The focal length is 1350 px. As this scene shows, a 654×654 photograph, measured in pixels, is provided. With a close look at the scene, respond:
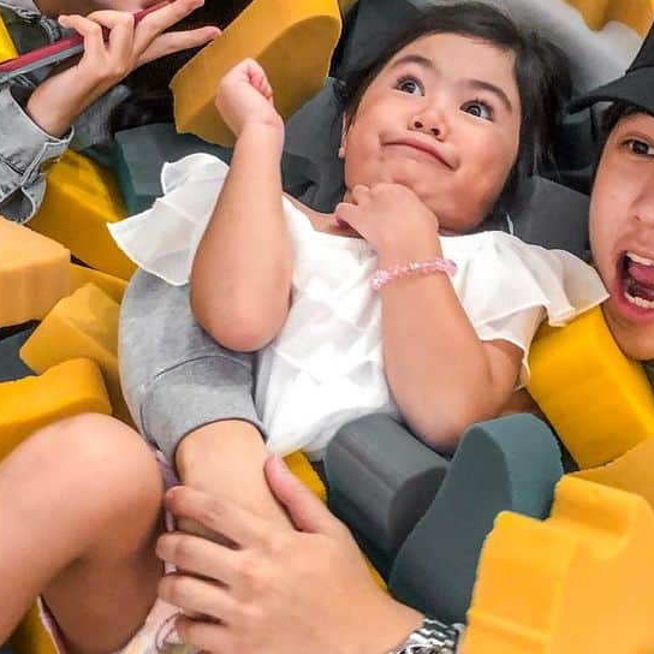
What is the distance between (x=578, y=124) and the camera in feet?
4.28

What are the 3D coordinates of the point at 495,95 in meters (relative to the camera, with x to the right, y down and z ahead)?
(0.15, -0.20, 1.18)

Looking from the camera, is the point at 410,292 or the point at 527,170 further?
the point at 527,170

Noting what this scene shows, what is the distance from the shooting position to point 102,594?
3.29 ft

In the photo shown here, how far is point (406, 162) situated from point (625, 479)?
35 centimetres

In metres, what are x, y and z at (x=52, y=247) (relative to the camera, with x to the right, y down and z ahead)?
(-0.24, -0.07, 1.20)

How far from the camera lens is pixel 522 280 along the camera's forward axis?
1.09 m

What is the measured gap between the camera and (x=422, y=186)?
115 cm

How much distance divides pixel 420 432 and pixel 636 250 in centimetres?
22

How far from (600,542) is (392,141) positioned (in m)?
0.48

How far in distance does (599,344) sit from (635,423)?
0.07 m

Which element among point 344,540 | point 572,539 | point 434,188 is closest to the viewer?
point 572,539

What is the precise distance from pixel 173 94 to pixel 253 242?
41cm

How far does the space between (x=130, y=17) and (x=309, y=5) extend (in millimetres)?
177

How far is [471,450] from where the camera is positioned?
88 cm

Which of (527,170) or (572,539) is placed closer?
(572,539)

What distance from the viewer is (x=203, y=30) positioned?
1.35 meters

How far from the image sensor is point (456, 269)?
1.10m

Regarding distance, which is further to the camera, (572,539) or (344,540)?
(344,540)

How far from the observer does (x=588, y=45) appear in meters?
1.29

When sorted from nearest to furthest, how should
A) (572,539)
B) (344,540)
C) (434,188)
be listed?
1. (572,539)
2. (344,540)
3. (434,188)

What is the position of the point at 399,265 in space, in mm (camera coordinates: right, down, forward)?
(58, -49, 1071)

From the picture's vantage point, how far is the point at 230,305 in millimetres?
1056
